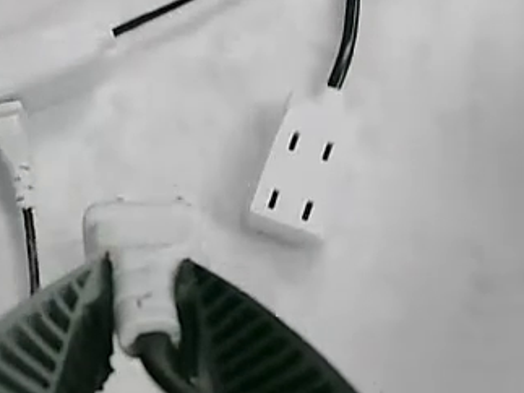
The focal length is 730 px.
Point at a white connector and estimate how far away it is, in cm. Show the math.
Location: (289, 208)
Edge pixels: (282, 238), (320, 95)
Span in pixels = sqrt((320 - 282)^2 + (238 - 95)^2) = 148 px
Real span ≈ 5.2 cm
Depth = focal length * real span / span in pixels = 730 * 5.2 / 148 = 25.6 cm
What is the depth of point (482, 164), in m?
0.253
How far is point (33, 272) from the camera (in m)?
0.262
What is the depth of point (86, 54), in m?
0.269
